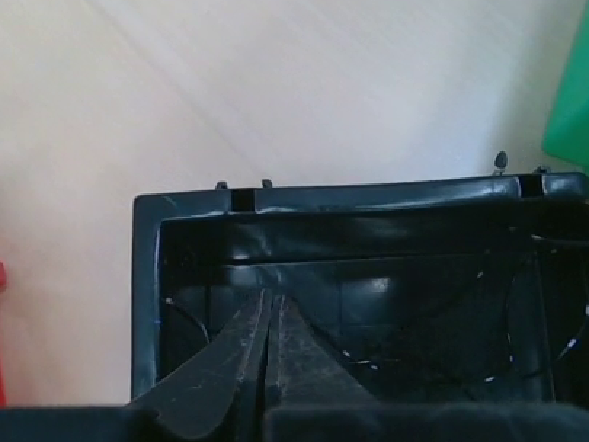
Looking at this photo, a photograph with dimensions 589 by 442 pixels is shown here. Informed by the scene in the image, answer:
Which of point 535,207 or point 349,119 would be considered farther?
point 349,119

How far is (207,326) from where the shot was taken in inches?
9.35

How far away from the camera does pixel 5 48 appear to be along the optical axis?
278 millimetres

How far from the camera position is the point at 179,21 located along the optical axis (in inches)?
10.97

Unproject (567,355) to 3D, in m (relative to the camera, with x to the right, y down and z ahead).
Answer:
(0.109, 0.054, 0.224)

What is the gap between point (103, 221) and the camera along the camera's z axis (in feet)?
0.839

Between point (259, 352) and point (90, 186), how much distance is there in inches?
7.32

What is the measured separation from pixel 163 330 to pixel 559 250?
159 millimetres

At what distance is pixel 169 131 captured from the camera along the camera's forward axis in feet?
0.870

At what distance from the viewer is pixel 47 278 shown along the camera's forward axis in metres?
0.250

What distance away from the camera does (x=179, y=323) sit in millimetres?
190

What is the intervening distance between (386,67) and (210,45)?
0.084m

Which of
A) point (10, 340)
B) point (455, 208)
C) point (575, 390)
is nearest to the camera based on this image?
point (455, 208)

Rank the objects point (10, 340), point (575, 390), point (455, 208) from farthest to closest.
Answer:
point (10, 340) > point (575, 390) > point (455, 208)

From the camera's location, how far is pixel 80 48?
10.88 inches

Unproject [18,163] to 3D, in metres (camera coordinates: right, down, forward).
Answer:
(-0.128, -0.026, 0.263)

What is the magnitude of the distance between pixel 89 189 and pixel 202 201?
105 millimetres

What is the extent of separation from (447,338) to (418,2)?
6.30 inches

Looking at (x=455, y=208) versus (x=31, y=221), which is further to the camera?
(x=31, y=221)

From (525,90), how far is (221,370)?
227 mm

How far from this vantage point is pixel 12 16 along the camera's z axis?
28.2cm

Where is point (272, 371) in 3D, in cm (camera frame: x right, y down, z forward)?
(-0.3, 2.4, 9.1)

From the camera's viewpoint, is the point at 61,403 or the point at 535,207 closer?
the point at 535,207
